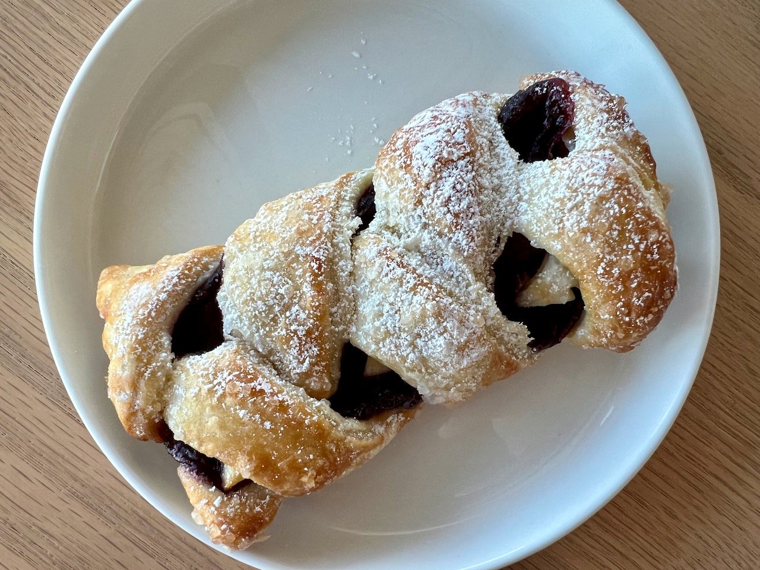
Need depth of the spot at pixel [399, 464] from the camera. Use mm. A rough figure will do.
234

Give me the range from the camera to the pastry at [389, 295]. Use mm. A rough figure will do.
186

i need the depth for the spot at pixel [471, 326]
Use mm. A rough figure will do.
186

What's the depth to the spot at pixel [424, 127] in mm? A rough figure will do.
195

